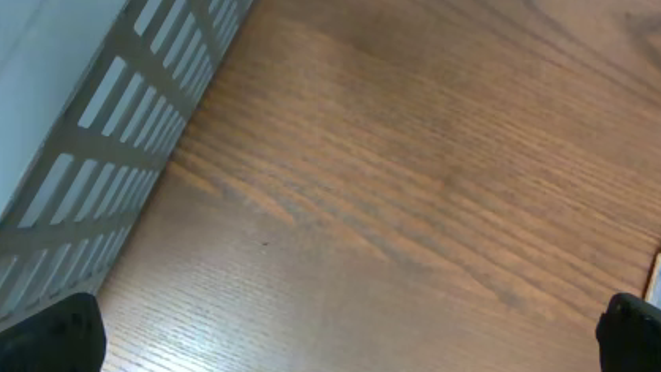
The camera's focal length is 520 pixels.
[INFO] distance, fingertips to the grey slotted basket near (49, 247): 15.1 centimeters
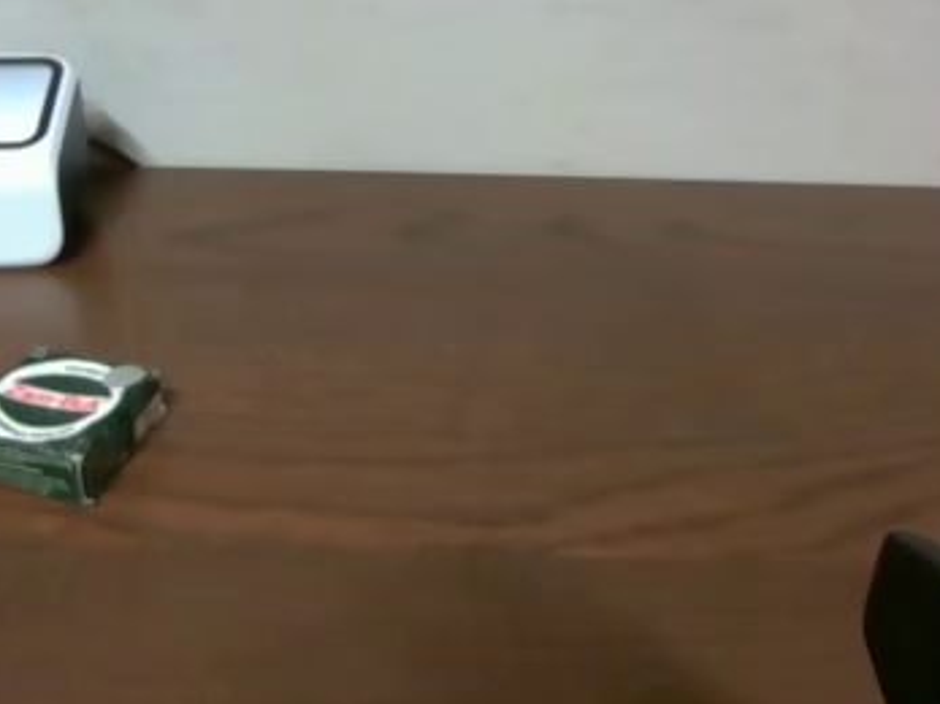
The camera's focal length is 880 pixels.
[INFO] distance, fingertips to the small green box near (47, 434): 26.9 centimeters
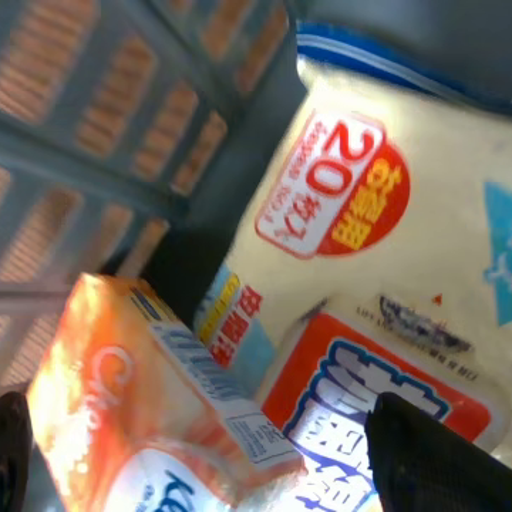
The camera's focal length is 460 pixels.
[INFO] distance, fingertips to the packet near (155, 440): 1.0 centimeters
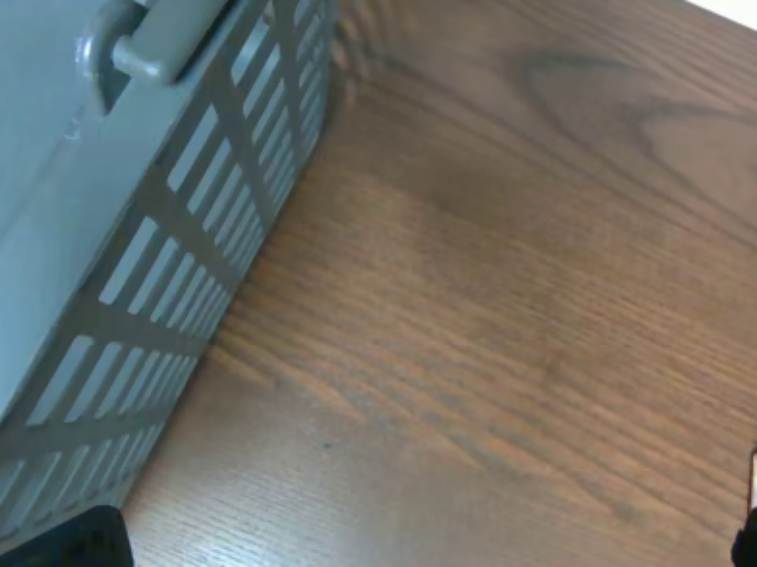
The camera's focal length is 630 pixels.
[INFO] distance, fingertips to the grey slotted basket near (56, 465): 15.0 centimeters
